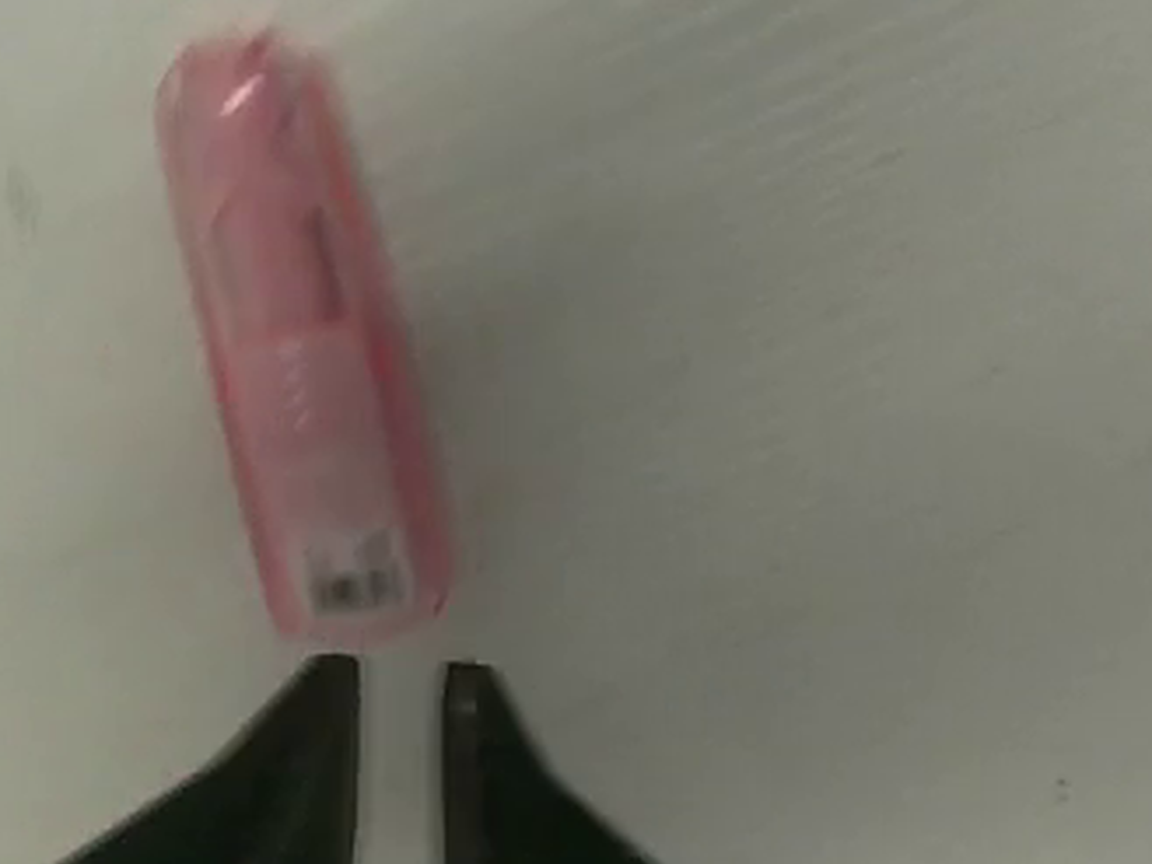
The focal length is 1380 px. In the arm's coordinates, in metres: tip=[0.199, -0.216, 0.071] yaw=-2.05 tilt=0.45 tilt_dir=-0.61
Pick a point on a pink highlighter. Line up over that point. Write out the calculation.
Pink highlighter: pixel (302, 320)
Where the gripper would land: (393, 511)
Error right in the image ~ -0.012 m
Error up in the image ~ 0.027 m
Image right, in the arm's axes = (cos(yaw), sin(yaw)) = (cos(-2.05), sin(-2.05)) = (-0.461, -0.887)
Image up, in the arm's axes = (-sin(yaw), cos(yaw)) = (0.887, -0.461)
Move = error right * image right + error up * image up = -0.012 * (-0.461, -0.887) + 0.027 * (0.887, -0.461) = (0.029, -0.002) m
Target = tip + move = (0.199, -0.216) + (0.029, -0.002) = (0.228, -0.218) m
Length of the move = sqrt(0.029**2 + (-0.002)**2) = 0.029 m
Already lined up (within 0.02 m)? 0.029 >= 0.02, so no
